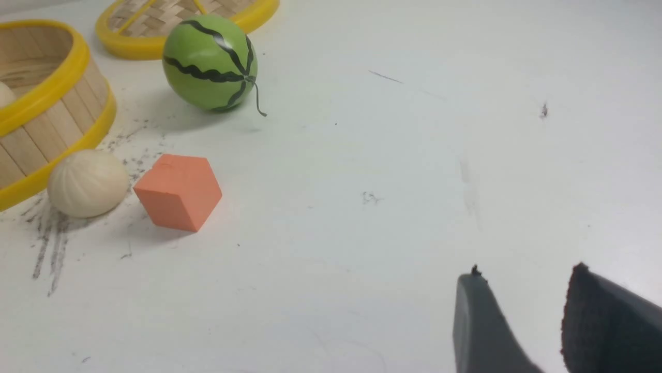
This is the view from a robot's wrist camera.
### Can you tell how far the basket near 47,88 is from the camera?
35.5 cm

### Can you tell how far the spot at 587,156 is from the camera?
31.7 cm

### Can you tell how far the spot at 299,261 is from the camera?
28.6 cm

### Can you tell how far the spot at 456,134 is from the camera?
35.0 cm

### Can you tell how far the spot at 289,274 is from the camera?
28.0 cm

